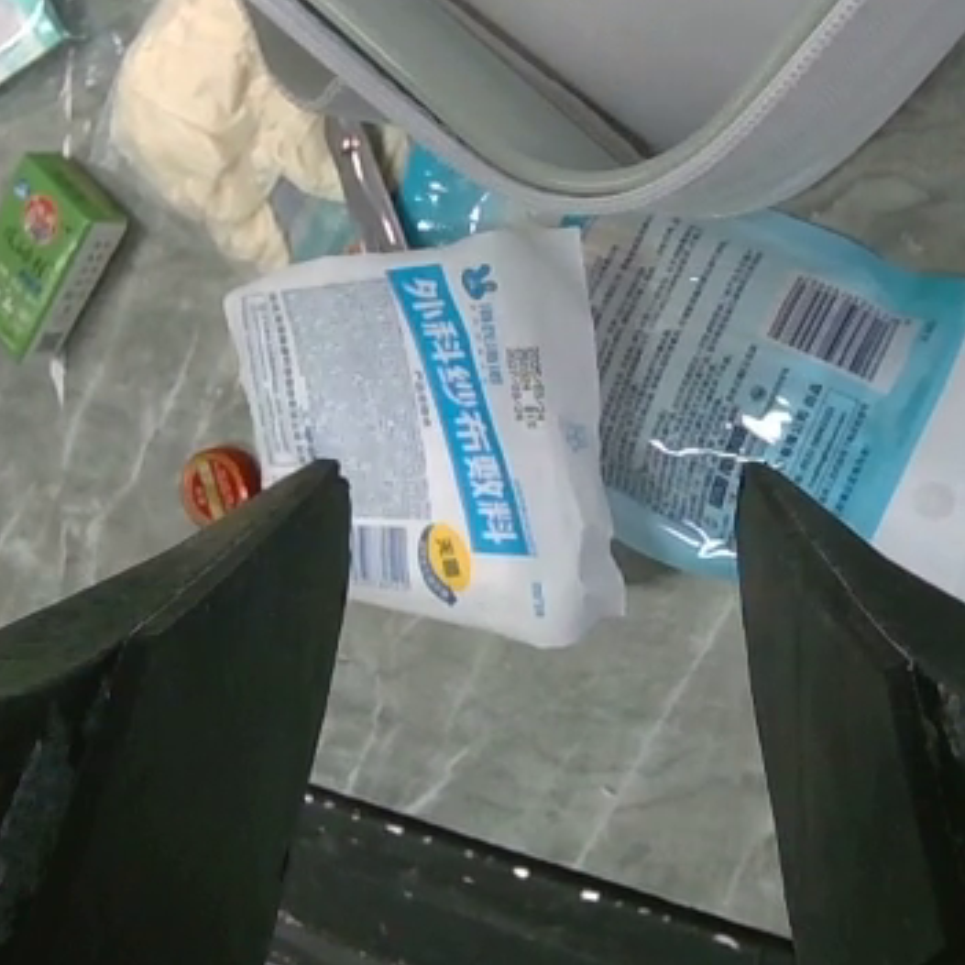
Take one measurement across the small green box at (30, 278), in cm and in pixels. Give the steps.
True size ≈ 5.9 cm
Opposite edges: (0, 340), (84, 173)
Size in the image = √((84 − 0)² + (340 − 173)²) = 187 px
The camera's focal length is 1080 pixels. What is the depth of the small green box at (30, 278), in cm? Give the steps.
Distance from the camera = focal length × true size / size in the image = 1080 × 5.9 / 187 = 34.1 cm
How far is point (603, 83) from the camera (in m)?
0.27
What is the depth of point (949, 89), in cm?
24.2
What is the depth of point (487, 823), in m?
0.30
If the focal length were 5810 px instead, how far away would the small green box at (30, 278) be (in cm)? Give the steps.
Distance from the camera = focal length × true size / size in the image = 5810 × 5.9 / 187 = 183.3 cm
